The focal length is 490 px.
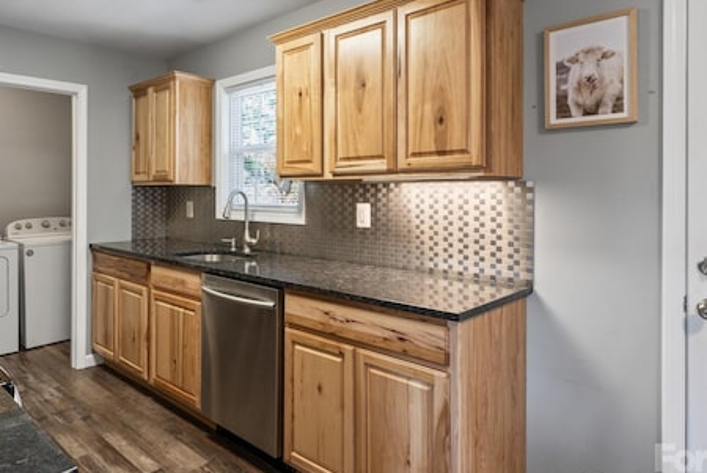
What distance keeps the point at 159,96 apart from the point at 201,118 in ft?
1.18

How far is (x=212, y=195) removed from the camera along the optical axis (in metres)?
3.64

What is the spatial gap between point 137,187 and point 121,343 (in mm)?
1283

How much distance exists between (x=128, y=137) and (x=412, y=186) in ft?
8.44

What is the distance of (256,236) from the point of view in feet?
10.8

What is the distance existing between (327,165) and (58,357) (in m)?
2.91

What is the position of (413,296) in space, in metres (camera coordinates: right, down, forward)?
(0.22, 0.22, 1.89)

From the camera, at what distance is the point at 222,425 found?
2541mm

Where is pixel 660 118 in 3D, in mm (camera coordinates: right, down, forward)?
(1068, -419, 1796)

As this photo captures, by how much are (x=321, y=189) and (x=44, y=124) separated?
3.69m

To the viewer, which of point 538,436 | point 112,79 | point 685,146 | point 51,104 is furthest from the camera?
point 51,104

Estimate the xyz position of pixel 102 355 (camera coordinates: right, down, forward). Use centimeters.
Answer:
(-184, 87, 355)

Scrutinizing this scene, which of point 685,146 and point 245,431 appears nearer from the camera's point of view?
point 685,146

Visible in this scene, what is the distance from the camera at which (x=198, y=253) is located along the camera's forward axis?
10.7ft

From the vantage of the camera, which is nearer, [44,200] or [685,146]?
[685,146]

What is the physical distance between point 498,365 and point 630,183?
0.82 meters

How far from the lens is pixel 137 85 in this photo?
11.9 ft

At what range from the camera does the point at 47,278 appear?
400 cm

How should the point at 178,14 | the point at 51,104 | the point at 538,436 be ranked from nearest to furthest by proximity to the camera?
the point at 538,436
the point at 178,14
the point at 51,104

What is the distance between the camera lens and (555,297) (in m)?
2.07

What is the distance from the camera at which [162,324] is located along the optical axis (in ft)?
9.70

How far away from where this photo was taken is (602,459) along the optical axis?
199 cm

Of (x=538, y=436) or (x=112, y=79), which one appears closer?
(x=538, y=436)
